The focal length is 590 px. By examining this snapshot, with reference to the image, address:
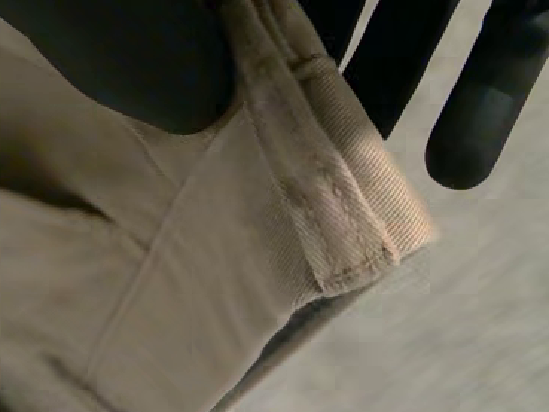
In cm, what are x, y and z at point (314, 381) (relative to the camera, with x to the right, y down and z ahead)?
(4.8, 20.7, 70.7)

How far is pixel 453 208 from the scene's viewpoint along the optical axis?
0.679 metres

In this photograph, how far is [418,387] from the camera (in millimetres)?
687

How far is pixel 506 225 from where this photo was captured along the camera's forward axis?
26.36 inches

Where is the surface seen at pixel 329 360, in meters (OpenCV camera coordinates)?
(0.065, 0.182, 0.704)

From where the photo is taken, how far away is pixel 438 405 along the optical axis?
26.91 inches

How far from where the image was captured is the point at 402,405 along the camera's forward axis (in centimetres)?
69.0

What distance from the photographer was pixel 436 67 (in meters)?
0.682

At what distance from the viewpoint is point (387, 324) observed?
69.3cm

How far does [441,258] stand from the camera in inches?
26.85
